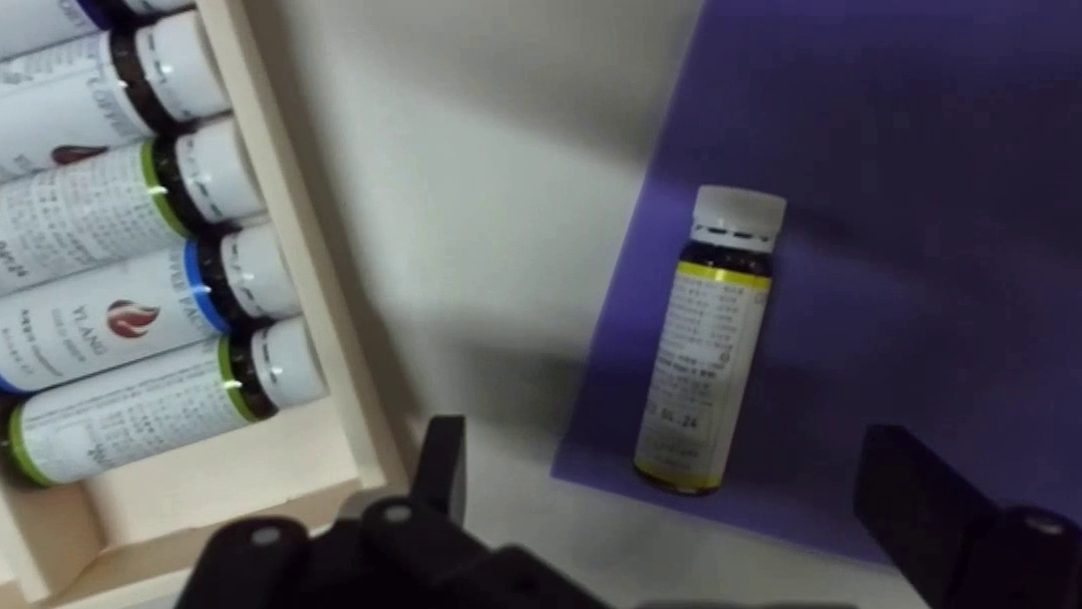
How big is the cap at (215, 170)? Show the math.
Real size ≈ 2.1 cm
Edge pixels: (201, 127), (232, 218)
Size in pixels = √((232 − 201)² + (218 − 127)²) = 96 px
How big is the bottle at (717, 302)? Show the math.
Real size ≈ 7.8 cm
Edge pixels: (672, 491), (744, 190)
Size in pixels = √((744 − 672)² + (491 − 190)²) = 309 px
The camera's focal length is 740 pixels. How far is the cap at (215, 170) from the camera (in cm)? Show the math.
Depth = focal length × real size / size in pixels = 740 × 2.1 / 96 = 16.2 cm
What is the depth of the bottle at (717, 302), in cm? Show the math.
Depth = focal length × real size / size in pixels = 740 × 7.8 / 309 = 18.7 cm
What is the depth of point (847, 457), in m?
0.220
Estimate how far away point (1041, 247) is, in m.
0.209
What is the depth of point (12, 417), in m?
0.177
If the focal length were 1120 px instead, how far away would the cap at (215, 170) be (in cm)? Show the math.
Depth = focal length × real size / size in pixels = 1120 × 2.1 / 96 = 24.5 cm
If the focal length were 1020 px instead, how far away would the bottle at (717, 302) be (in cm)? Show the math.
Depth = focal length × real size / size in pixels = 1020 × 7.8 / 309 = 25.7 cm
